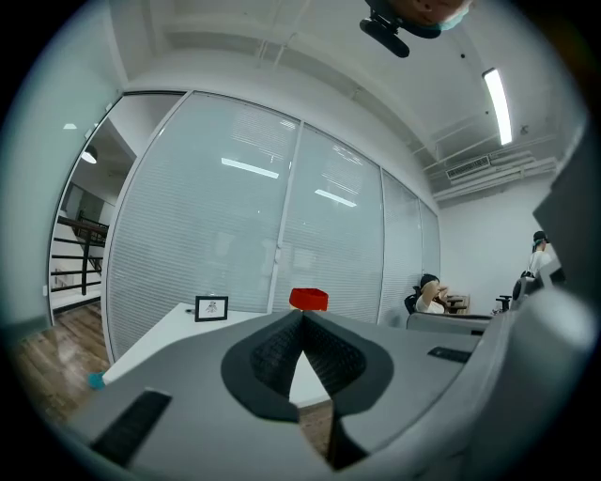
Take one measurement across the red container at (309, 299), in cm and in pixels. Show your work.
Physical span ~ 16.7 cm
Edge pixels: (289, 298), (328, 300)
Span in pixels = sqrt((328 - 289)**2 + (300 - 298)**2) = 39 px
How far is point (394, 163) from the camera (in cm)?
171.3
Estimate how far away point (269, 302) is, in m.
0.79
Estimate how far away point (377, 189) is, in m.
1.40
